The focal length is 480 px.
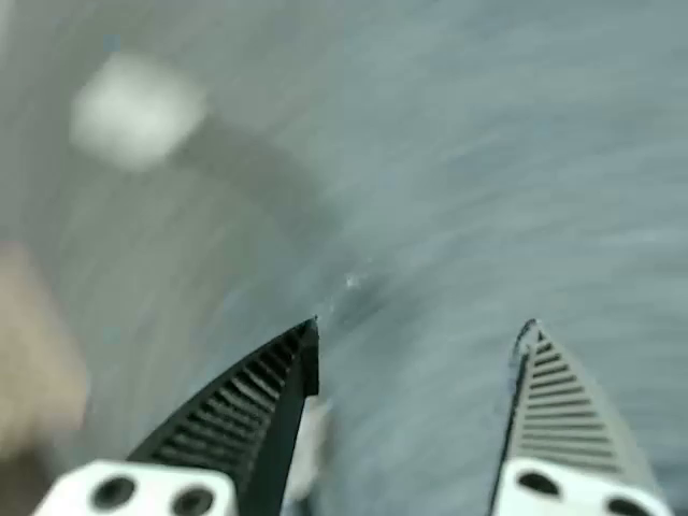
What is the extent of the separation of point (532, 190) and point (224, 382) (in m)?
0.12

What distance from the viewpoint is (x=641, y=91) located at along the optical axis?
0.469ft

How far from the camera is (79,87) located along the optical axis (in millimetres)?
285

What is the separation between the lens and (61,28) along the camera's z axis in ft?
0.92

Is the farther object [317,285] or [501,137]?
[317,285]

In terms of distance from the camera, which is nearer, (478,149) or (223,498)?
(223,498)

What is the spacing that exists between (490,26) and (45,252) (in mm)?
327

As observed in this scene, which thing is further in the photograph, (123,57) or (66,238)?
(66,238)

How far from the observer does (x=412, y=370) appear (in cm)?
20.2

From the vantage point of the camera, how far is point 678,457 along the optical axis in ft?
0.50

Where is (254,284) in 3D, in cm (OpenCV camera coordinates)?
(-4.4, 1.3, 24.2)

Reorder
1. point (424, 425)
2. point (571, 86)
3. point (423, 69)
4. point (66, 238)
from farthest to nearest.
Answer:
point (66, 238) > point (424, 425) > point (423, 69) > point (571, 86)

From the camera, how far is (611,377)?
0.16 m

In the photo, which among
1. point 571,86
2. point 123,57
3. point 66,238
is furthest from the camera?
point 66,238

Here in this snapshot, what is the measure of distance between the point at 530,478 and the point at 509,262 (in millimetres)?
107

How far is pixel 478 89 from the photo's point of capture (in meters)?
0.17

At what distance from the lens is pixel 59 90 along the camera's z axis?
0.971ft

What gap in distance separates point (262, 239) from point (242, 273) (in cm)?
2.4

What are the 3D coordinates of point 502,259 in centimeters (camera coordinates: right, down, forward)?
(5.7, 0.0, 17.3)

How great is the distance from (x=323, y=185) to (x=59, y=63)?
0.655 feet

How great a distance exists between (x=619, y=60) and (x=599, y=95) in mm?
11

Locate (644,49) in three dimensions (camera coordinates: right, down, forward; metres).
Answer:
(0.087, -0.060, 0.140)

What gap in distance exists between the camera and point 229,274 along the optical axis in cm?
25.0
